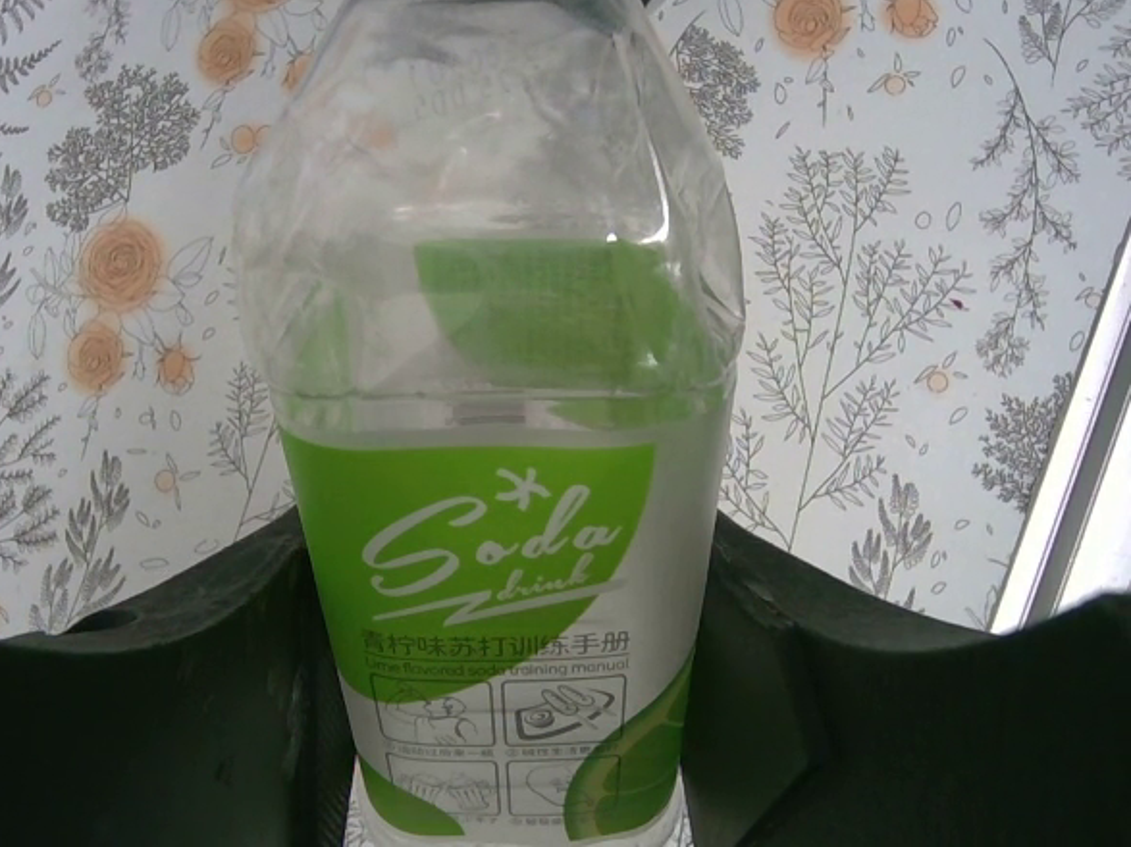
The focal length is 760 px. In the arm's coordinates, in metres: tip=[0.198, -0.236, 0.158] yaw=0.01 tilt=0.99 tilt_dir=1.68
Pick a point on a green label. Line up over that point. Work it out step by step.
Green label: at (478, 547)
Where the gripper would land: (513, 481)
Gap right in the image ≈ 0.007 m (as if seen from straight overhead; perspective puts the point's pixel left of the landing spot)
Gap up in the image ≈ -0.007 m
Image right, in the arm's axes = (cos(yaw), sin(yaw)) = (cos(0.01), sin(0.01)) = (1.000, 0.010)
Image up, in the arm's axes = (-sin(yaw), cos(yaw)) = (-0.010, 1.000)
Move = gap right × image right + gap up × image up = 0.007 × (1.000, 0.010) + (-0.007) × (-0.010, 1.000) = (0.007, -0.007) m
Goal = tip + move = (0.198, -0.236) + (0.007, -0.007) = (0.205, -0.243) m
Length of the move = √(0.007² + (-0.007)²) = 0.010 m
Lined up to begin with (within 0.02 m)? 0.010 < 0.02, so yes
